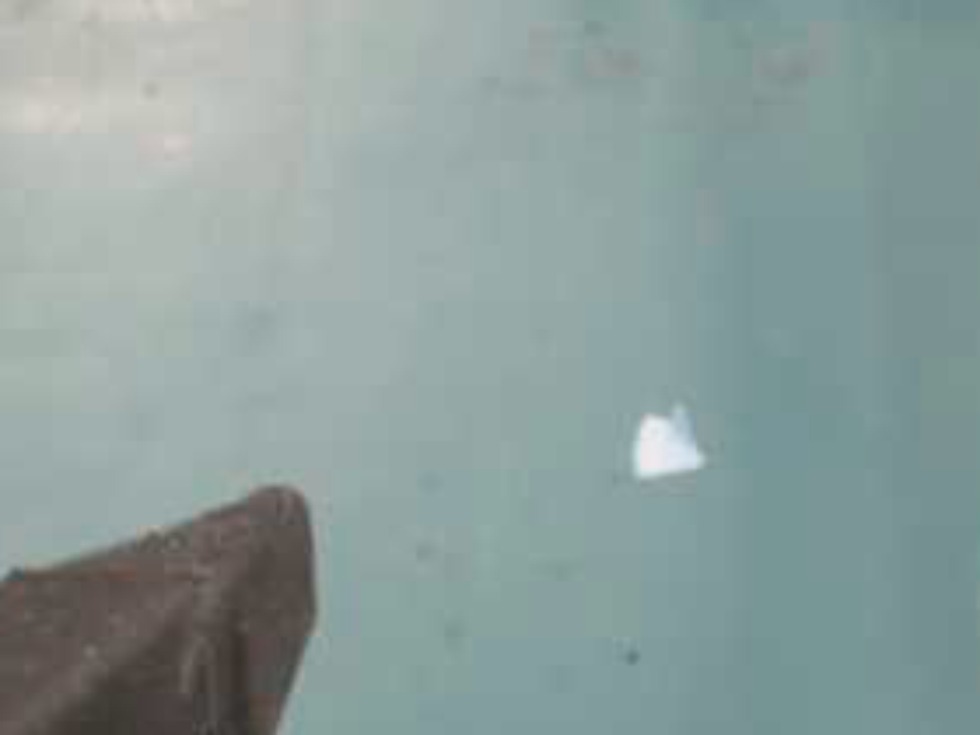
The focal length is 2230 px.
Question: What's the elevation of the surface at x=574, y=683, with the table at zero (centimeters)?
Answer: 0.0 cm

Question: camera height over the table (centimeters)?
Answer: 25.2 cm

